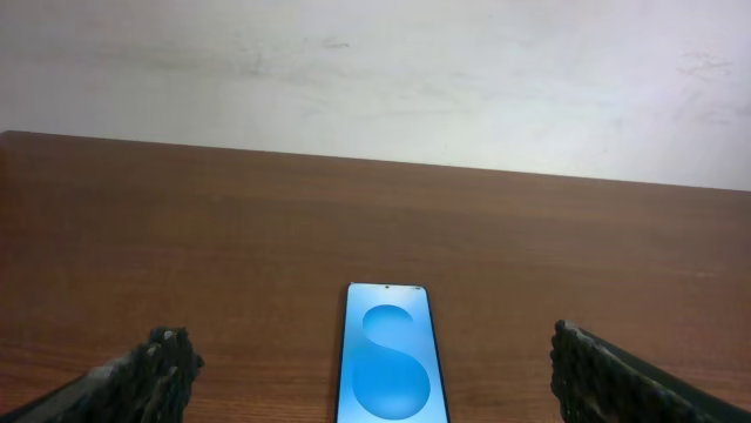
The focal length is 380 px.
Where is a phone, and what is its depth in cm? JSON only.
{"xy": [392, 391], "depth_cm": 26.1}
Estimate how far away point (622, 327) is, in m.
0.343
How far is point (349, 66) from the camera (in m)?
0.554
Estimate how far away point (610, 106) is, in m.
0.583
